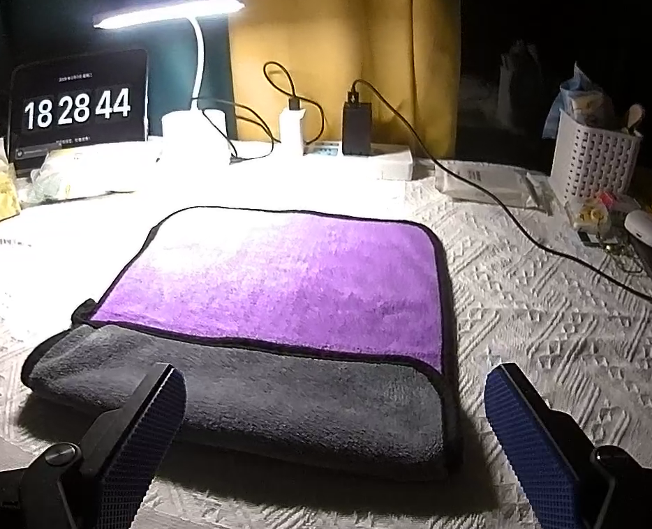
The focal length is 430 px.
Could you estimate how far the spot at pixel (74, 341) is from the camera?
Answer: About 28.9 centimeters from the camera.
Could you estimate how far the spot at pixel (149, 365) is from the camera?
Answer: About 28.6 centimeters from the camera.
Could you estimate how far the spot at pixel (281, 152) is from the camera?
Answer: About 56.5 centimeters from the camera.
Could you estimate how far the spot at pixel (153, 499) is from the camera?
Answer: About 21.2 centimeters from the camera.
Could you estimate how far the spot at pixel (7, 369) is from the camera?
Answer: About 27.6 centimeters from the camera.
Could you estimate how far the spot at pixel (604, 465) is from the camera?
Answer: About 6.5 centimeters from the camera.
